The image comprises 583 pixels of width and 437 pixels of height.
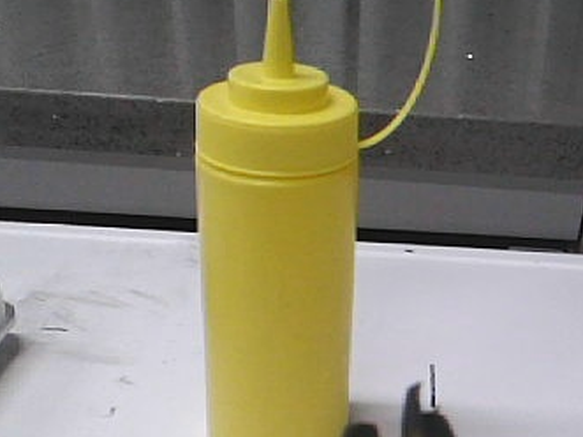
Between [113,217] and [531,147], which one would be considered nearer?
[531,147]

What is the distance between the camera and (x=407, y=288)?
538mm

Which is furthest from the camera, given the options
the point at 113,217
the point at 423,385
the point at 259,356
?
the point at 113,217

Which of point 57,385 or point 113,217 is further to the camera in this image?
point 113,217

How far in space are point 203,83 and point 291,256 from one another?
0.299 meters

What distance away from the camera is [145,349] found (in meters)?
0.477

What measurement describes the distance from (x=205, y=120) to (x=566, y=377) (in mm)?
247

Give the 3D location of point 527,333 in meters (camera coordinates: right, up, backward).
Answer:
(0.136, -0.066, -0.488)

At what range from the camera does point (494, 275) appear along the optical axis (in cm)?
55.1

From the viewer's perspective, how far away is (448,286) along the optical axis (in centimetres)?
54.0

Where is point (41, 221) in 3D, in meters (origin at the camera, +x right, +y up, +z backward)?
(-0.173, -0.002, -0.630)

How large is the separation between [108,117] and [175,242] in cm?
9.2

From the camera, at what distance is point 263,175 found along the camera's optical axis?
1.034ft

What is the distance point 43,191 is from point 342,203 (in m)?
0.341

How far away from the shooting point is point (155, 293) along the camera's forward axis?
0.531 metres

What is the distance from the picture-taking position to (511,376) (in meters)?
0.450

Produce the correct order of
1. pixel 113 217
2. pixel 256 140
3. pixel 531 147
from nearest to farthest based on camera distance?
pixel 256 140
pixel 531 147
pixel 113 217

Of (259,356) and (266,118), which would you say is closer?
(266,118)

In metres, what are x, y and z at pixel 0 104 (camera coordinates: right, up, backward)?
(-0.184, 0.072, -0.582)

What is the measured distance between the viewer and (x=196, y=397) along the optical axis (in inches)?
17.16

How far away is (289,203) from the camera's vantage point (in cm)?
31.9

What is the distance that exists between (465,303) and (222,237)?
0.234 m

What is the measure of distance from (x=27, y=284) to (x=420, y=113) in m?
0.263
